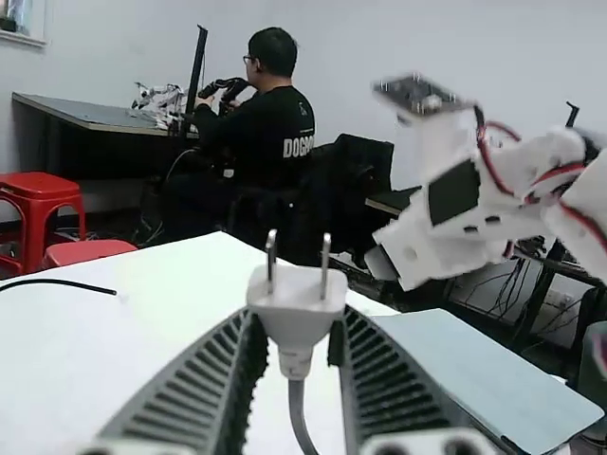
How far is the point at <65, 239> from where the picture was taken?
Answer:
It's about 183.4 centimetres away.
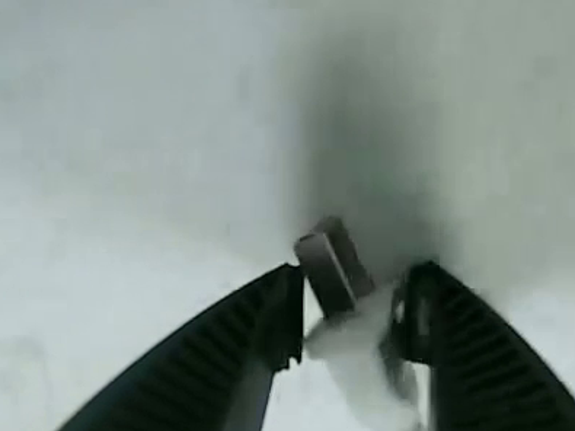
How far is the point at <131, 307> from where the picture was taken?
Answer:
It's about 16.2 centimetres away.
